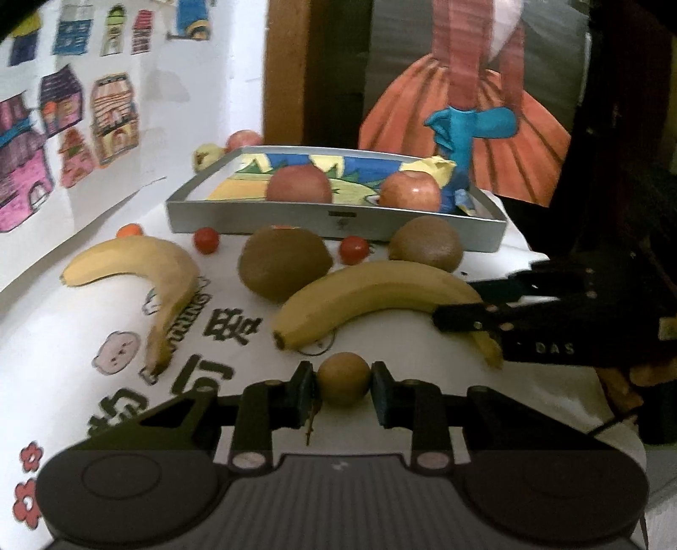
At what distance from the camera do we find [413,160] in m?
0.480

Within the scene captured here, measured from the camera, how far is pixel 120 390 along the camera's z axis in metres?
0.148

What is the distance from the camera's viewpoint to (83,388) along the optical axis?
0.465ft

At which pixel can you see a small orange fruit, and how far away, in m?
[130,229], 0.256 m

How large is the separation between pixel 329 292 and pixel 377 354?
0.049m

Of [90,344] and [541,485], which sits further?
[90,344]

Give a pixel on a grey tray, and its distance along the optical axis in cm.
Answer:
[338, 220], 28.3 cm

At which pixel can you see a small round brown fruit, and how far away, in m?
(342,378), 0.139 m

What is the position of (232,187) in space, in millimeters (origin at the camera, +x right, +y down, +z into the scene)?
(-152, -149, 402)

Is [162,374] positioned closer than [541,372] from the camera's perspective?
Yes

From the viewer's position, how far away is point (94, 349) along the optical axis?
0.546ft

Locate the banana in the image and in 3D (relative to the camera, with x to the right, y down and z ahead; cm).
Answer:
(381, 291), at (2.6, -0.2, 20.8)

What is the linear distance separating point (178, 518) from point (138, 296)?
226 mm

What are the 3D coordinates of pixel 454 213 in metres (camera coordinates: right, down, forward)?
(0.142, -0.102, 0.367)

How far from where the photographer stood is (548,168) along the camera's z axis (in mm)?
710

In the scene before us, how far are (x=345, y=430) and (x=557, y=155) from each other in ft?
3.095

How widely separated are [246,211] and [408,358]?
0.197 m

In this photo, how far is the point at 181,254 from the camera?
22.1 cm

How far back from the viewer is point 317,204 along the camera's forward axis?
0.273 m

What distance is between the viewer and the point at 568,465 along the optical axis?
1.84 inches

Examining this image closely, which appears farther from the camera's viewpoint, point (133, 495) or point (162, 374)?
point (162, 374)
